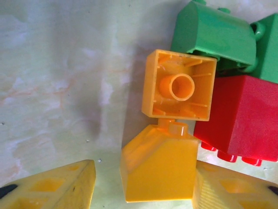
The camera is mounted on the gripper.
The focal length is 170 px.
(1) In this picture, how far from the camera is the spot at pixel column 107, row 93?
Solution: 3.8 in
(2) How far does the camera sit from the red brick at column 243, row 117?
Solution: 3.2 in
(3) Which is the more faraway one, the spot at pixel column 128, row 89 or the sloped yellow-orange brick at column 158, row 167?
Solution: the spot at pixel column 128, row 89
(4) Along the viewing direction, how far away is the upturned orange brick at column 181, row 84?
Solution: 3.6 in
